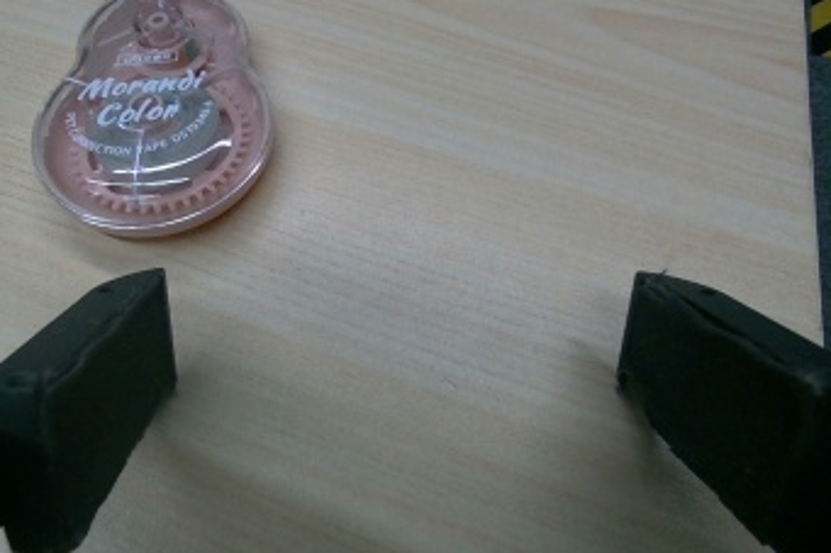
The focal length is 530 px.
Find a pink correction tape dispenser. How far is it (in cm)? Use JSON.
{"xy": [152, 142], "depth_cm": 10.8}
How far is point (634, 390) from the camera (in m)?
0.098
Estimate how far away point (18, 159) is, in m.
0.126
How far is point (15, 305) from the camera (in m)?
0.108
